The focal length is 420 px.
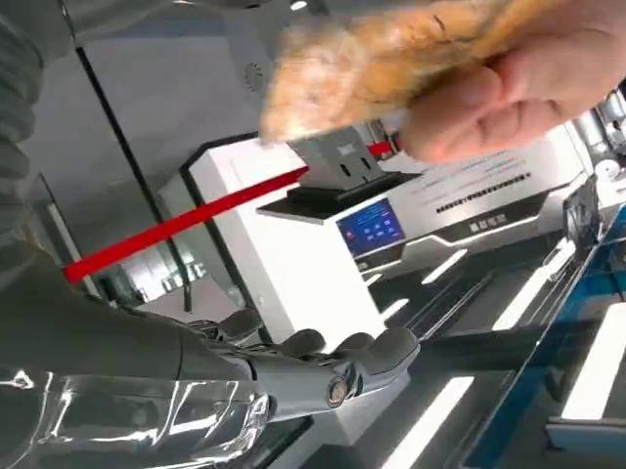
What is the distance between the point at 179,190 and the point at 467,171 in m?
4.405

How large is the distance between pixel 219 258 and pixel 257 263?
570 millimetres

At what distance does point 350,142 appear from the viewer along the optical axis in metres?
1.351

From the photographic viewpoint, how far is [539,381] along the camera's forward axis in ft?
9.328

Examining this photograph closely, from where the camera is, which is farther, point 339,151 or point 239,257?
point 239,257

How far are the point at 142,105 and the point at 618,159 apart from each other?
2.342m

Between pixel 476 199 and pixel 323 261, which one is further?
pixel 476 199

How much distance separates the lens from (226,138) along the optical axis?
335.4cm

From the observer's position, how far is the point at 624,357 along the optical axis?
263.6 cm

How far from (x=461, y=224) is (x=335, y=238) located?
3.001 m

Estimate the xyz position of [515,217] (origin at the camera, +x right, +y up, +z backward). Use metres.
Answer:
(2.930, 0.246, -6.073)

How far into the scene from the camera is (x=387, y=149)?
1.809 m

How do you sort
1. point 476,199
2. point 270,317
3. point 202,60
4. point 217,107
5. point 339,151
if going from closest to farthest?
1. point 339,151
2. point 202,60
3. point 217,107
4. point 270,317
5. point 476,199

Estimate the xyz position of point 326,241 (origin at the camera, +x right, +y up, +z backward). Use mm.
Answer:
(120, -68, -3867)

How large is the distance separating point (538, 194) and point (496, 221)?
0.707 m

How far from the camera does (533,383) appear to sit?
2798 millimetres

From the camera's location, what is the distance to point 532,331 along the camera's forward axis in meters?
3.566

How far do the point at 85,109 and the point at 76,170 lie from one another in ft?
2.165

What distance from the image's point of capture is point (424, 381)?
146.19 inches

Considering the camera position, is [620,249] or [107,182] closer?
[107,182]

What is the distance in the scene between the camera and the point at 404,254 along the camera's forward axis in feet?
19.766

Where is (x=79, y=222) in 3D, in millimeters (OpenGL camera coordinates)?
(-1925, 100, -3470)

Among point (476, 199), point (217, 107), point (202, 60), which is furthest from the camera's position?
point (476, 199)
